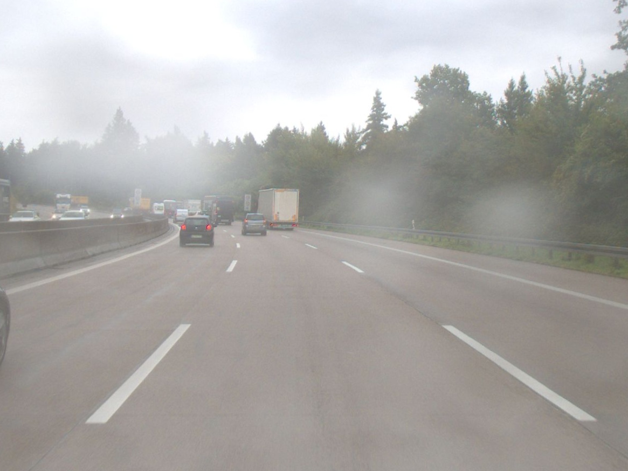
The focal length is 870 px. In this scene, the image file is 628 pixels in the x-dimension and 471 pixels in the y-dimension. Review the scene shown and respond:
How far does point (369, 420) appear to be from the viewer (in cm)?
656

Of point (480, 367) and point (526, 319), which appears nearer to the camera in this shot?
point (480, 367)

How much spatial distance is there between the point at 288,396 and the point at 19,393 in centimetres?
233

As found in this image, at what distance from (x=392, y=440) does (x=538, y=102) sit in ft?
160

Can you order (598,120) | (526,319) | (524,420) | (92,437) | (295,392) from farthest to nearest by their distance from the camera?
1. (598,120)
2. (526,319)
3. (295,392)
4. (524,420)
5. (92,437)

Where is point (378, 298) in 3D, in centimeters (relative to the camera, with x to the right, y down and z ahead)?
(122, 114, 1646)

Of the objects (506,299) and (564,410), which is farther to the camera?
(506,299)

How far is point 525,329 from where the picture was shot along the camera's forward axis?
40.0ft

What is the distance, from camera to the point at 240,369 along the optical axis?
29.0 ft

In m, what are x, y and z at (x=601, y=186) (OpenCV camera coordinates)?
(12.54, -2.03, 37.71)

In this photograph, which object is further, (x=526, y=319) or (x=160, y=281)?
(x=160, y=281)

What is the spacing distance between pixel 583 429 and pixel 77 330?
25.0 feet

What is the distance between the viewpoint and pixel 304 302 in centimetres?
1564

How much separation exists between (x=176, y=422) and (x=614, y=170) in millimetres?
31773

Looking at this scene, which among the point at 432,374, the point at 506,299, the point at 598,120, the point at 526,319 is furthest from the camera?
the point at 598,120

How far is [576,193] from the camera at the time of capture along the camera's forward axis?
128ft

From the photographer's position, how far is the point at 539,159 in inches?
2073

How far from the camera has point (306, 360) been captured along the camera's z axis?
9.34 meters

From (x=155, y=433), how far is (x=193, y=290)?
12060 millimetres

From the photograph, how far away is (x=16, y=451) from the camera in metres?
5.78

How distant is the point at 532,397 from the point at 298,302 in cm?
838

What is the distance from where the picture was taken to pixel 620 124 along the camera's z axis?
122ft

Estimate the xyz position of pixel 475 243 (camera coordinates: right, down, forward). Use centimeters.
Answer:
(838, 42, 4524)
